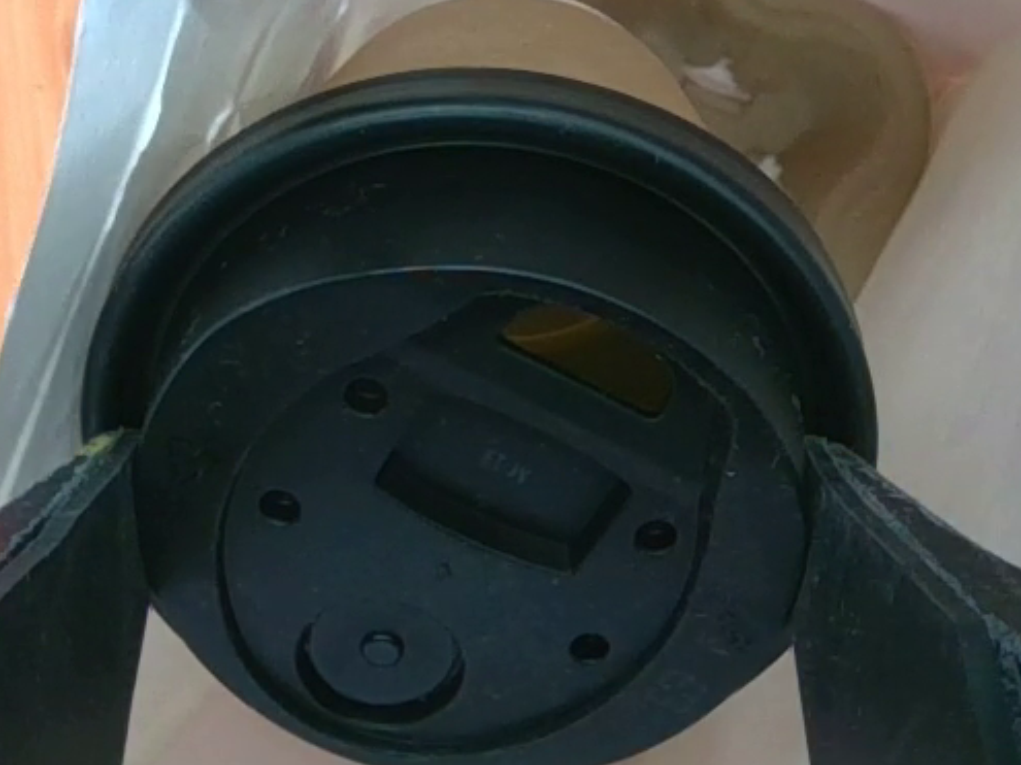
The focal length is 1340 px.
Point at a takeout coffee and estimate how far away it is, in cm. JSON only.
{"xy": [479, 458], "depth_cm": 14.2}
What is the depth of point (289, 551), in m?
0.146
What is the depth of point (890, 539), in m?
0.114
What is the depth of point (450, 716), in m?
0.157
